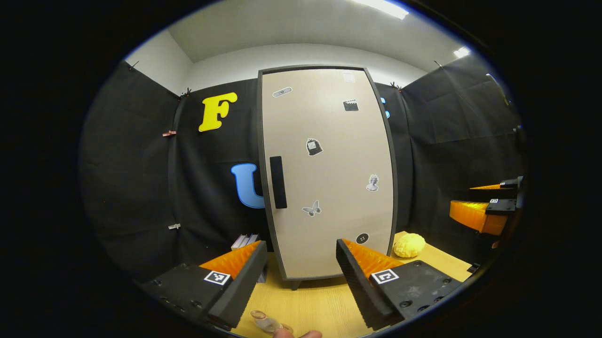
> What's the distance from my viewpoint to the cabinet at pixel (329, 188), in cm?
39 centimeters
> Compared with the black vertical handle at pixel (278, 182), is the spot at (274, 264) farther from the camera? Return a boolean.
true
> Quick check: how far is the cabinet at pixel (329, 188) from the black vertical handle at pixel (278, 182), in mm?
134 millimeters
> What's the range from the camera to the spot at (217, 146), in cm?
84 centimeters
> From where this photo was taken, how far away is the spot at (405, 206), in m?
0.98 meters
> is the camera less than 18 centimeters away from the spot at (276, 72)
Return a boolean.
false
